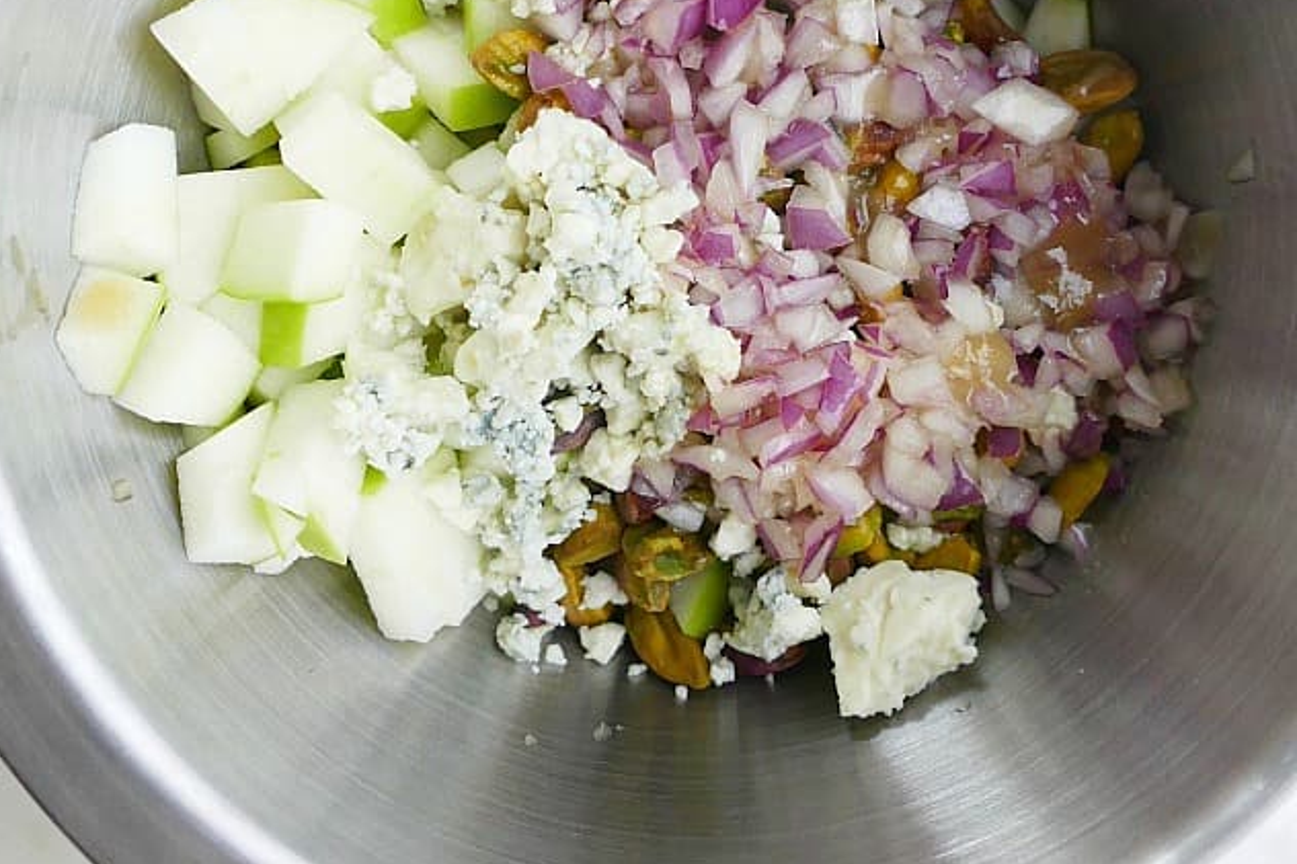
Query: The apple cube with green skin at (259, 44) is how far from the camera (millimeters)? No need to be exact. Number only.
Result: 364
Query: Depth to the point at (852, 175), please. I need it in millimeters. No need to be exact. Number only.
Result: 374
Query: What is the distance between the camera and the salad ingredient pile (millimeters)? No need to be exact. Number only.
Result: 355
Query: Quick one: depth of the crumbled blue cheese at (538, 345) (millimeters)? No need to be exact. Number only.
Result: 349
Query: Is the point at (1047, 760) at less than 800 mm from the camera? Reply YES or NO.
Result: YES
